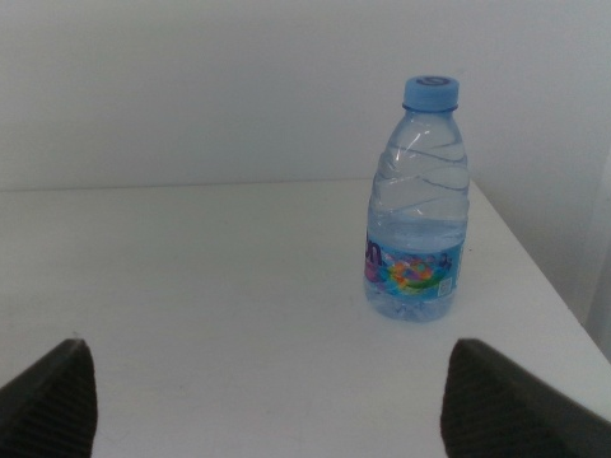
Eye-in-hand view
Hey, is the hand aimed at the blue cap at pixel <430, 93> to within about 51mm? No
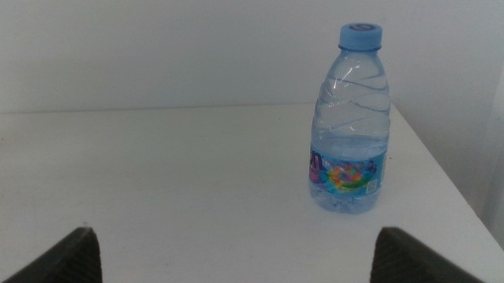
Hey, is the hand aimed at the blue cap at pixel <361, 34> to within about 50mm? No
